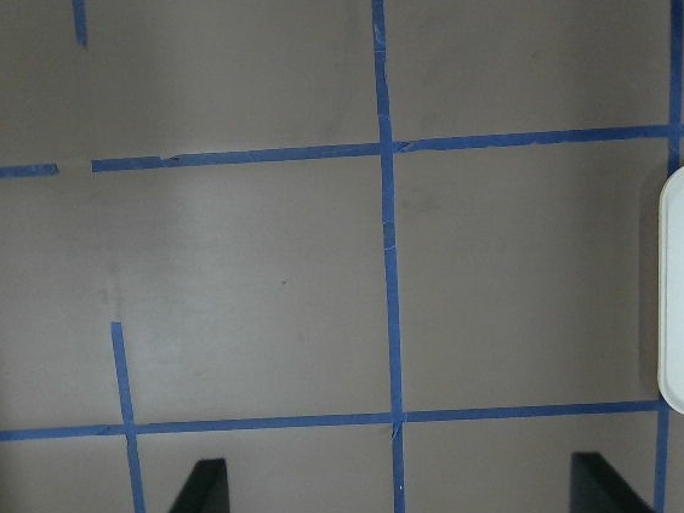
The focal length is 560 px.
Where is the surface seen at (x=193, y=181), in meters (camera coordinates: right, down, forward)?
(-0.126, -0.064, 0.484)

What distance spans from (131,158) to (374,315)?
24.7 cm

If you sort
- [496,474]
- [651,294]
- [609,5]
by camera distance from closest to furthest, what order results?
[609,5], [651,294], [496,474]

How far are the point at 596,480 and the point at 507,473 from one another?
16.65 inches

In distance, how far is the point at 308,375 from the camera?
506mm

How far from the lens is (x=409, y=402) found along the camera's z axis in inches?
19.92

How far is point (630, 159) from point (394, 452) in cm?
32.7

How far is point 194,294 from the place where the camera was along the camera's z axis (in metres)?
0.500

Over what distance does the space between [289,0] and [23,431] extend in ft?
1.489

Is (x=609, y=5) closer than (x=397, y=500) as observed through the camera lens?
Yes

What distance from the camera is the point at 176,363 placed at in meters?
0.511

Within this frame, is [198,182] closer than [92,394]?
Yes

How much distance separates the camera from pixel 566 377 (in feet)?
1.626

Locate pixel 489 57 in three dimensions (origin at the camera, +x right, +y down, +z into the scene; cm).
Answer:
(11.9, -16.1, 45.7)

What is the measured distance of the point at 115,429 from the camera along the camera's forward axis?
52.4 cm

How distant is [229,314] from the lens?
19.74 inches

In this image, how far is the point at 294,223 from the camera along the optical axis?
1.595 feet

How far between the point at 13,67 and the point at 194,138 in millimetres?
161

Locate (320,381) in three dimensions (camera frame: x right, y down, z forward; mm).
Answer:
(-19, 113, 507)

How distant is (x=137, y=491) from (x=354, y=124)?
1.295 feet

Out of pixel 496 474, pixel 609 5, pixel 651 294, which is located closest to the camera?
pixel 609 5

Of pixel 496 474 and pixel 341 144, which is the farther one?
pixel 496 474

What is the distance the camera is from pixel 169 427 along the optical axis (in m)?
0.521
